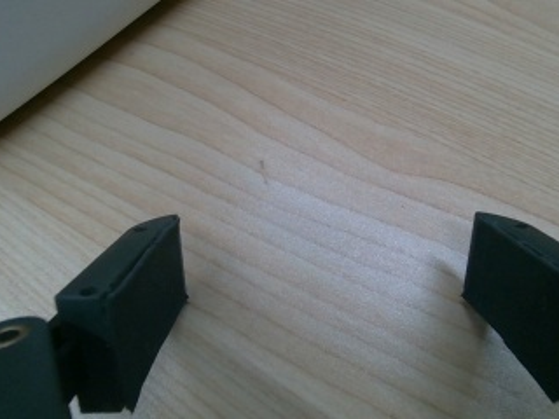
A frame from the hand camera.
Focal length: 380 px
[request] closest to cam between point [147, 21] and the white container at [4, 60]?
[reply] The white container at [4, 60].
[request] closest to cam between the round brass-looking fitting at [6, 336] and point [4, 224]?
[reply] The round brass-looking fitting at [6, 336].
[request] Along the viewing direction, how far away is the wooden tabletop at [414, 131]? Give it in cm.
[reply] 13.2 centimeters.
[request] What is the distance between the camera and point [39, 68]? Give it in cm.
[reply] 12.8 centimeters.
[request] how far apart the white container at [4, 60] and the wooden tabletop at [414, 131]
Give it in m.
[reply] 0.134 meters.
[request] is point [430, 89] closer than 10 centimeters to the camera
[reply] No.
